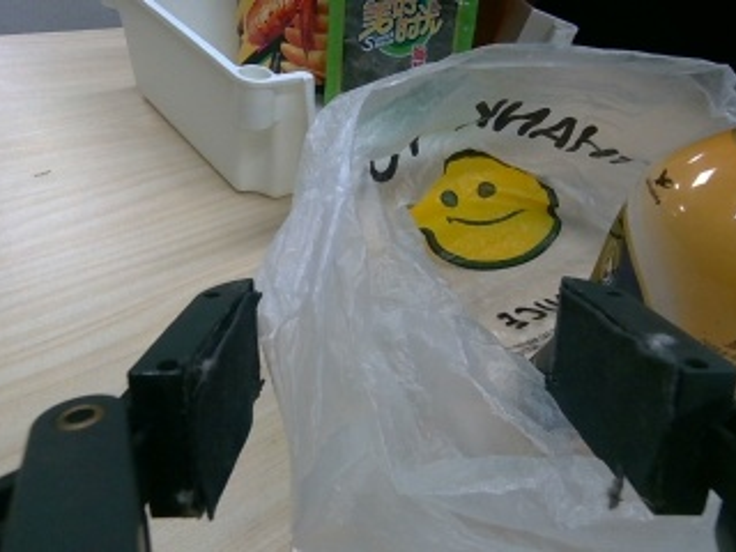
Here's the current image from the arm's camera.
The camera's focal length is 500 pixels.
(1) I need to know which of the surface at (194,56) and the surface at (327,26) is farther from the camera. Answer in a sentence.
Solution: Of the surface at (194,56) and the surface at (327,26), the one with the larger depth is the surface at (327,26).
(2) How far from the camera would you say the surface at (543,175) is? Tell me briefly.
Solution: The surface at (543,175) is at a depth of 31.5 cm.
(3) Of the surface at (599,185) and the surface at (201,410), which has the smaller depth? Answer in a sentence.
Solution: Between the surface at (599,185) and the surface at (201,410), the one closer to the camera is the surface at (201,410).
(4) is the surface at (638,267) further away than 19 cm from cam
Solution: No.
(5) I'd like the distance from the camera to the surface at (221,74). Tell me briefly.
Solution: The depth at the surface at (221,74) is 23.8 cm.
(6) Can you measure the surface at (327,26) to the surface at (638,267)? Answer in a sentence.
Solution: The straight-line distance between the surface at (327,26) and the surface at (638,267) is 29.6 cm.
